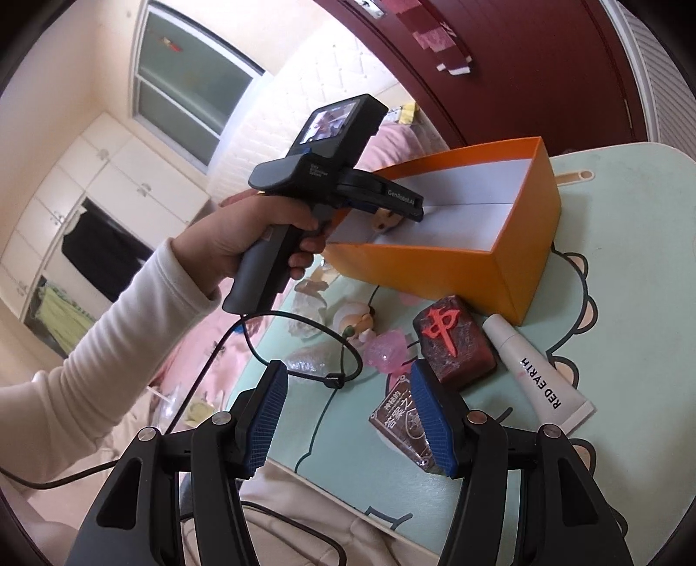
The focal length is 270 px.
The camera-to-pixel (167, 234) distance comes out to 1.741 m.
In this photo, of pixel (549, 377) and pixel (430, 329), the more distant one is pixel (430, 329).
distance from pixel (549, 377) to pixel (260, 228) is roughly 0.209 m
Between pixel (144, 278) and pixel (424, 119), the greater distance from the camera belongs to pixel (424, 119).
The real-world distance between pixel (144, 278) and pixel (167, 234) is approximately 2.070 m.
